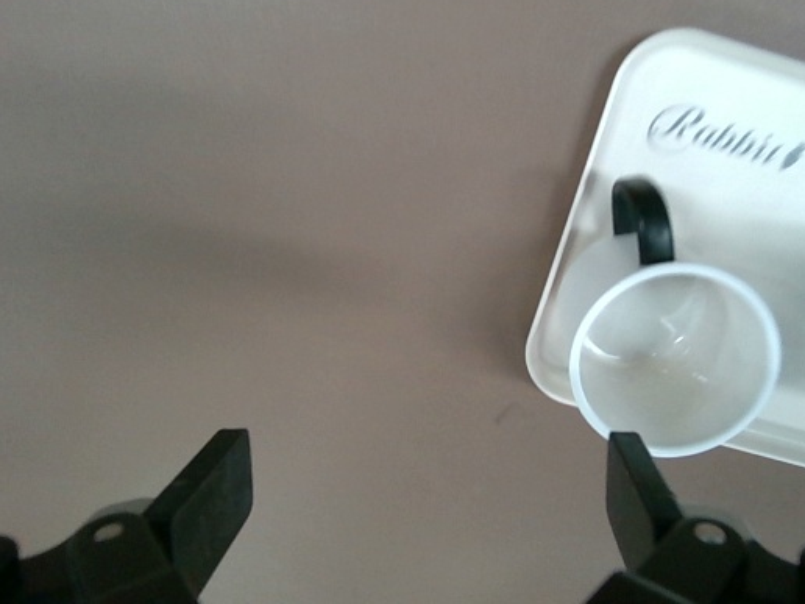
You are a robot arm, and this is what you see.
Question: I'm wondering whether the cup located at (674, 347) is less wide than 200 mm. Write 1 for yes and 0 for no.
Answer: 1

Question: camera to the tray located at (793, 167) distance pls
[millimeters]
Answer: 335 mm

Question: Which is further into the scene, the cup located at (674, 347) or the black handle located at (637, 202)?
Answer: the cup

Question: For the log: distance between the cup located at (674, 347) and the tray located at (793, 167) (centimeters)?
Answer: 12.2 cm

